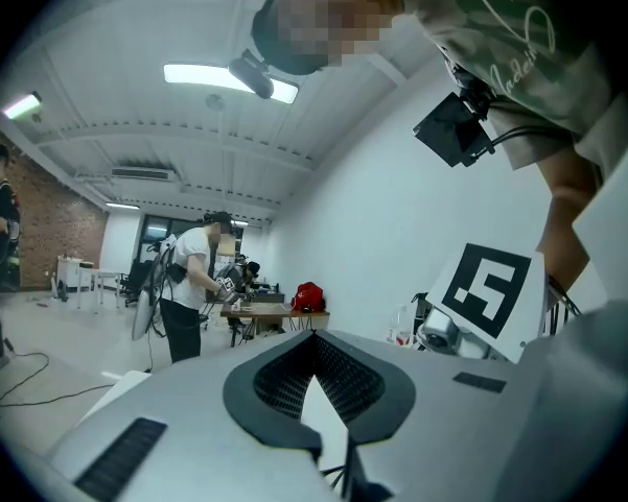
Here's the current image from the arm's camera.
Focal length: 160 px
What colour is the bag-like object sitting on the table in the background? It is red.
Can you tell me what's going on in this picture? A wide-angle view from a gripper shows a white-walled room where people wearing equipment are standing near tables, with one person leaning in close at the upper right.
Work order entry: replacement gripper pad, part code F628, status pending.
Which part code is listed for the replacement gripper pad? The part code listed is F628.
Work out how far the person @ (192, 290) is from the camera's viewpoint. (in cm) Use a full sentence. Looking through the camera, the person @ (192, 290) is about 94 centimeters away.
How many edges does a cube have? Twelve edges
Next, the distance between point (314, 240) and the person @ (192, 290). (in cm) Use a full sentence. The straight-line distance between point (314, 240) and the person @ (192, 290) is 152 centimeters.
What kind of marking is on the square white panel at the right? A blocky black-and-white marker pattern
